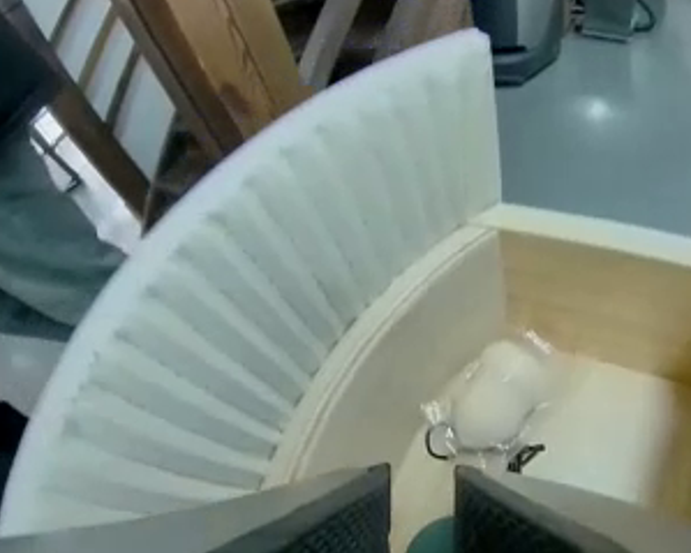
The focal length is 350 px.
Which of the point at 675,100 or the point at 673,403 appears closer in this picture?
the point at 673,403

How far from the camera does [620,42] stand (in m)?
1.402

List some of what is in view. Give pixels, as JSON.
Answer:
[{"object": "key ring", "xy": [493, 399]}]

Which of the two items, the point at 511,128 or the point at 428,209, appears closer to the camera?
the point at 428,209

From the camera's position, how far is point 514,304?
17.1cm

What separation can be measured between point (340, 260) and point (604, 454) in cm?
17.7

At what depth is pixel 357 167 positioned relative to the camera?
0.368 feet

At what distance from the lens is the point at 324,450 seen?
5.24 inches

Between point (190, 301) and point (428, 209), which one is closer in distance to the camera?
point (190, 301)

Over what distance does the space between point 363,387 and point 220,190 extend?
92 mm

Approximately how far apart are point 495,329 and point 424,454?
0.277ft

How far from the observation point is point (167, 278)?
0.288 feet

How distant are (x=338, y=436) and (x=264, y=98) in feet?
1.729

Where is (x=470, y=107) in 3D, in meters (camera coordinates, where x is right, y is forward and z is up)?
(0.045, 0.121, 0.065)

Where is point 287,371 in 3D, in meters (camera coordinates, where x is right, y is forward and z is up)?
(-0.021, 0.125, -0.034)

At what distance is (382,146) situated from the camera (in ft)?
0.373

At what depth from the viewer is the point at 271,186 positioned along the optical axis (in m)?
0.099

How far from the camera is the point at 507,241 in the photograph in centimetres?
14.2
